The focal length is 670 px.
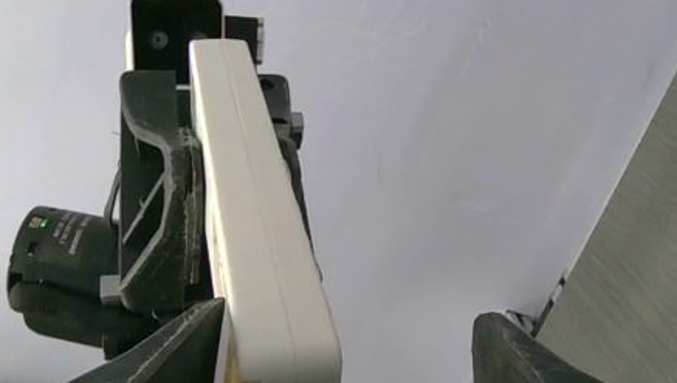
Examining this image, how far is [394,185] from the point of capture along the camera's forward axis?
73.9cm

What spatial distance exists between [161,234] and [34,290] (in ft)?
0.525

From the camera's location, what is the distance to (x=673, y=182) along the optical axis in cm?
58.0

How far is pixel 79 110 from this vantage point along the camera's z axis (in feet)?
2.265

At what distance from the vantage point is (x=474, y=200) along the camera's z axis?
753 millimetres

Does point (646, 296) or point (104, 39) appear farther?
point (104, 39)

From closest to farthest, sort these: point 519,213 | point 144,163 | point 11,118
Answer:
1. point 144,163
2. point 11,118
3. point 519,213

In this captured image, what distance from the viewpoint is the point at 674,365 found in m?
0.508

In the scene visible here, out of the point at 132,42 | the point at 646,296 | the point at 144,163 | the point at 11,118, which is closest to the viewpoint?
the point at 144,163

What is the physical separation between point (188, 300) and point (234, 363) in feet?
0.399

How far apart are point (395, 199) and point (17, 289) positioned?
0.476 m

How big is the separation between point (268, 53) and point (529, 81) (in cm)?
27.0

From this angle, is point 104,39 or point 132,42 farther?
point 104,39

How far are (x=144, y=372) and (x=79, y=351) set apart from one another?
0.764 m

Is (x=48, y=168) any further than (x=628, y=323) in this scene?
Yes

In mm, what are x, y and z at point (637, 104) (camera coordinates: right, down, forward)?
(322, -93, 717)

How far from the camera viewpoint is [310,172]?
28.68 inches

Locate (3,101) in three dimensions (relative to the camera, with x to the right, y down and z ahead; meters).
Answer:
(-0.332, -0.088, 0.683)

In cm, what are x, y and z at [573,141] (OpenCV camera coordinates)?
(25.8, -5.4, 73.1)

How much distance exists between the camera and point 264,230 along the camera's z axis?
14.5 centimetres

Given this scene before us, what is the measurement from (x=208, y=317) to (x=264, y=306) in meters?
0.012

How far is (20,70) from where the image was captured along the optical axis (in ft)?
2.209

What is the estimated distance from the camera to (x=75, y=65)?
67.4 centimetres
